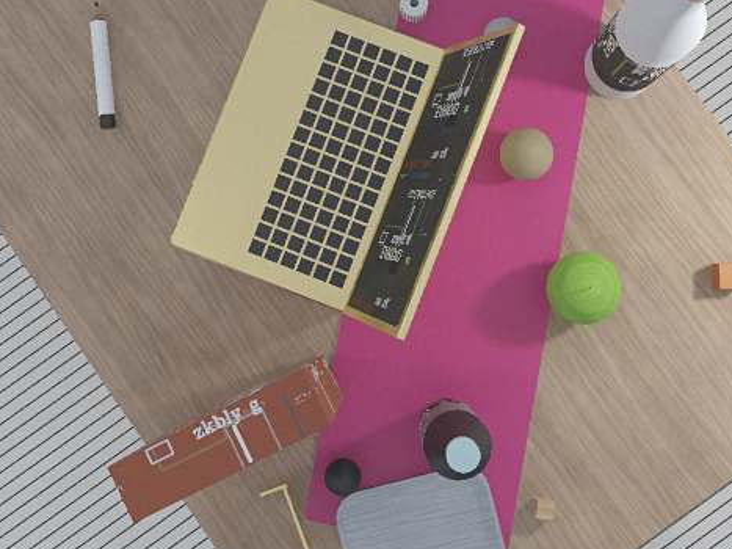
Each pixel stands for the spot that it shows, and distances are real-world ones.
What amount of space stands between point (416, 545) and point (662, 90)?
564 millimetres

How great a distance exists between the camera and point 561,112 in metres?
1.13

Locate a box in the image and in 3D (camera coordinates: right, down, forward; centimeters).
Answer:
(228,438), at (-11.4, 13.6, 85.4)

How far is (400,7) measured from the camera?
1.12 meters

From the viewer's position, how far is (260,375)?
3.696 ft

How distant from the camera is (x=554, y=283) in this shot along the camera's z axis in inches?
42.12

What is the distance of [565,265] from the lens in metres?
1.07

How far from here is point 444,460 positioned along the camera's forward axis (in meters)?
0.95

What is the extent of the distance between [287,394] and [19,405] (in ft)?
3.47

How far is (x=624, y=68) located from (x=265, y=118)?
0.38m

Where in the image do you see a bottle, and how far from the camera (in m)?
(455, 439), 0.918 m

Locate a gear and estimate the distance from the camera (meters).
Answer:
(416, 0), 1.117 meters

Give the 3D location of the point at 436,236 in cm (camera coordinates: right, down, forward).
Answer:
(6.4, -3.5, 93.4)

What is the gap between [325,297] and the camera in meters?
1.11

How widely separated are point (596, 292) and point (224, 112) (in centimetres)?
44.3

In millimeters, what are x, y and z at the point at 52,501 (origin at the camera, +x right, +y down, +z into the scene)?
(-535, 386, 1755)

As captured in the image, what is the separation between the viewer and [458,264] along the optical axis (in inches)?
44.27
